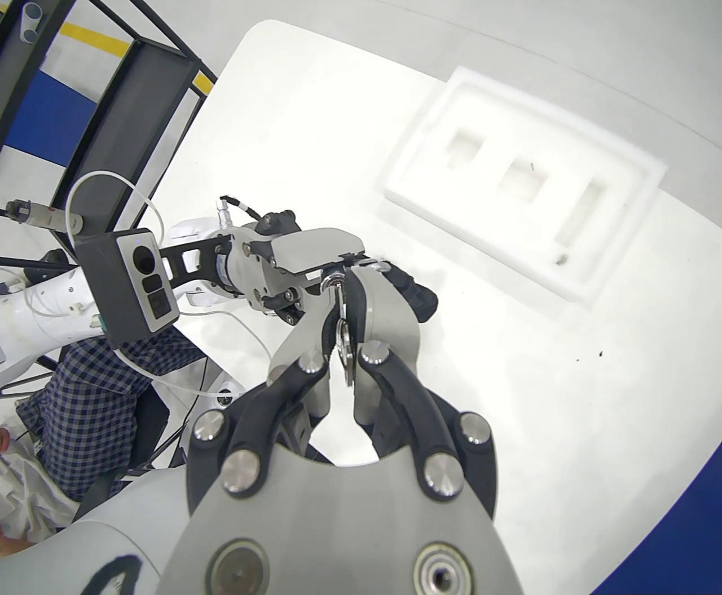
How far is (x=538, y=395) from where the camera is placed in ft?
1.18

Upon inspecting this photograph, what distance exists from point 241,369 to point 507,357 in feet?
1.41

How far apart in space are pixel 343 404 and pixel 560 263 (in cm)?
37.0

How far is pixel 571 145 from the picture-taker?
330 mm

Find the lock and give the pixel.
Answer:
(332,280)

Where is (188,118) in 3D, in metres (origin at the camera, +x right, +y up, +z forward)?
(-0.783, 0.811, 1.250)

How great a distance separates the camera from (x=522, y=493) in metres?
0.36

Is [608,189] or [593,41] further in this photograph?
[593,41]

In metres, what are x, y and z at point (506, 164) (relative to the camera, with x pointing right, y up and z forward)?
(0.211, 0.167, 0.354)

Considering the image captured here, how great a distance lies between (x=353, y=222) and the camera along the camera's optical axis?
43.6 cm

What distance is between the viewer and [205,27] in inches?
52.20

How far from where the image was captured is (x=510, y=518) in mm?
358

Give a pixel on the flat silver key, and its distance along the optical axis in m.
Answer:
(344, 337), 0.114 m

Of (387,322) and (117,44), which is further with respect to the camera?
(117,44)

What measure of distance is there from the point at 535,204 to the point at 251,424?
413 mm

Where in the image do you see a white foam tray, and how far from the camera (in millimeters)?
(523, 186), 349 millimeters

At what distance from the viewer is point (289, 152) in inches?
18.37

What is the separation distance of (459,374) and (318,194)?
1.183 ft

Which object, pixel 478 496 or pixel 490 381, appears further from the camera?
pixel 490 381

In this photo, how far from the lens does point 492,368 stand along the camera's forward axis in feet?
1.24
